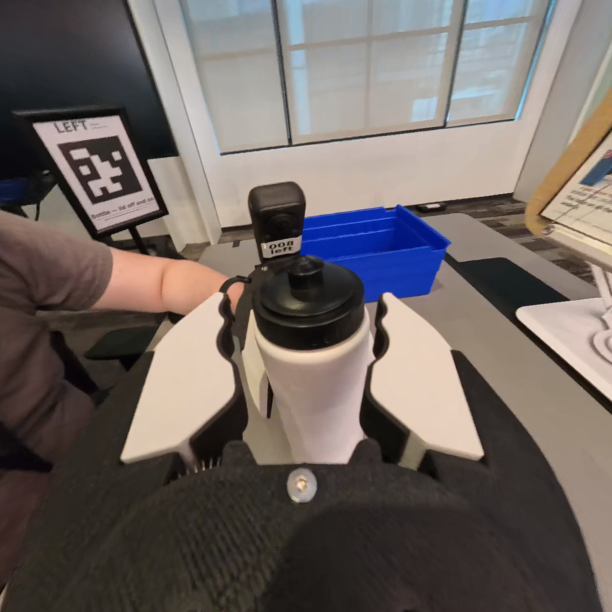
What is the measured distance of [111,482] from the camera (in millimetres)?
54

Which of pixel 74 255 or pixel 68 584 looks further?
pixel 74 255

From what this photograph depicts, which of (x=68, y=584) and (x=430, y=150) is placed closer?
(x=68, y=584)

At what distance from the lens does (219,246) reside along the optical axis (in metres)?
0.747

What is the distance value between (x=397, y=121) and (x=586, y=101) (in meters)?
1.488

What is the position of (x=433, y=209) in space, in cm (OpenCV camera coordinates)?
(140.6, -106.1, 283.5)

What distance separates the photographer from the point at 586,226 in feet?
0.940

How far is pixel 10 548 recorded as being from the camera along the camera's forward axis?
0.298m

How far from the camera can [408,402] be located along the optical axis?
0.234 ft

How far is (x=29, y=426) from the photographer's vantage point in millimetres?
332

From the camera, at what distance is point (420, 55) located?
2257 millimetres

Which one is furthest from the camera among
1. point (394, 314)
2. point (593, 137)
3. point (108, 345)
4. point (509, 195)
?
point (509, 195)

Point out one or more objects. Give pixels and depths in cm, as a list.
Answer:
- blue plastic bin [374, 255]: 38.8 cm
- black screw lid [309, 311]: 12.6 cm

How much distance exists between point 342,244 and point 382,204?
8.653 ft

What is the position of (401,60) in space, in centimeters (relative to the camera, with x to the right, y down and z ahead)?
(84.6, -217.0, 226.9)

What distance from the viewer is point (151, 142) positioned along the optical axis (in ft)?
3.872

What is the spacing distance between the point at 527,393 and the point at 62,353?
2.901ft

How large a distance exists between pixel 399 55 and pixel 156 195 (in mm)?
2643
